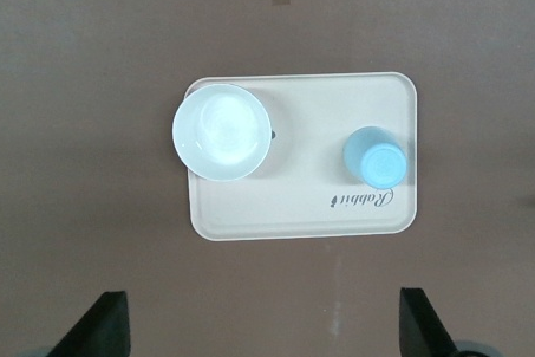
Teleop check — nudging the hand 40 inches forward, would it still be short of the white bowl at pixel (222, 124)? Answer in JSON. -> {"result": false}
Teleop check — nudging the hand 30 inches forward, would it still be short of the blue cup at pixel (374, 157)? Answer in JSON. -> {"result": false}
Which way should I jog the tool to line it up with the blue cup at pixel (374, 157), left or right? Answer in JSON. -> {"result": "right"}
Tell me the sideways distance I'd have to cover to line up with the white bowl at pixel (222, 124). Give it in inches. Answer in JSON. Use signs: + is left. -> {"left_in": 3.3}
